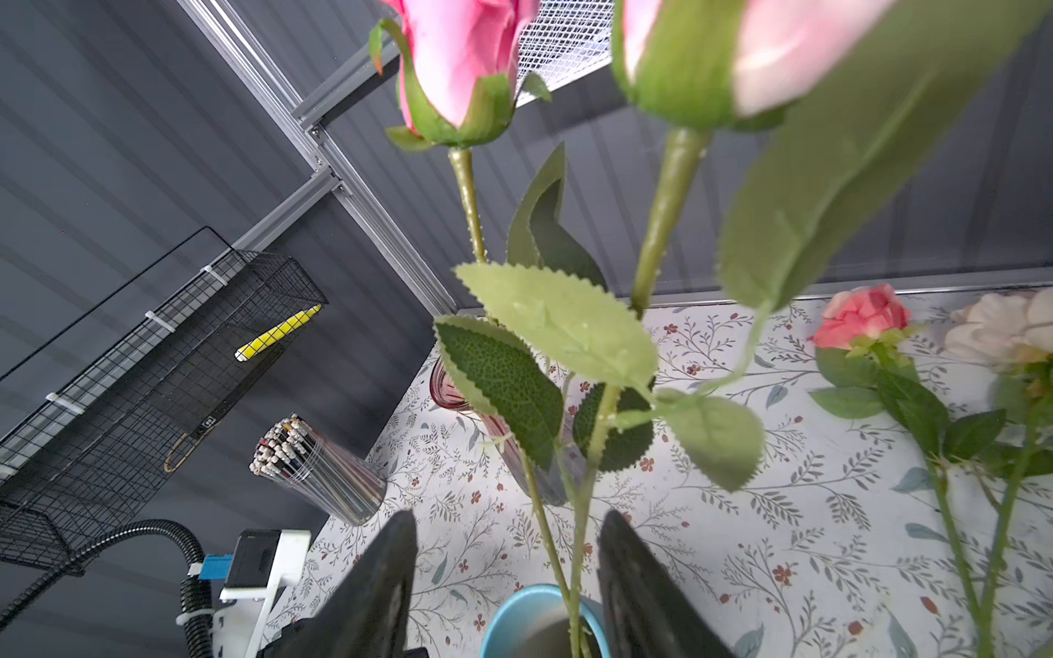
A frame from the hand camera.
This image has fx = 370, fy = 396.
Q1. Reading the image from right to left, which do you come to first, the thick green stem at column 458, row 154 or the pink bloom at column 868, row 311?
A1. the pink bloom

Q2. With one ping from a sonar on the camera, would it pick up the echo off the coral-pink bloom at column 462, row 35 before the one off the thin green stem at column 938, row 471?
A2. yes

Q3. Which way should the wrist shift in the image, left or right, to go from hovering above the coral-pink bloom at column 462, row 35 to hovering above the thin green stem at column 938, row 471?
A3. right

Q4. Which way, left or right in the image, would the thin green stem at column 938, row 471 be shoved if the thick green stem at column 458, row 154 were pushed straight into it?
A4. right

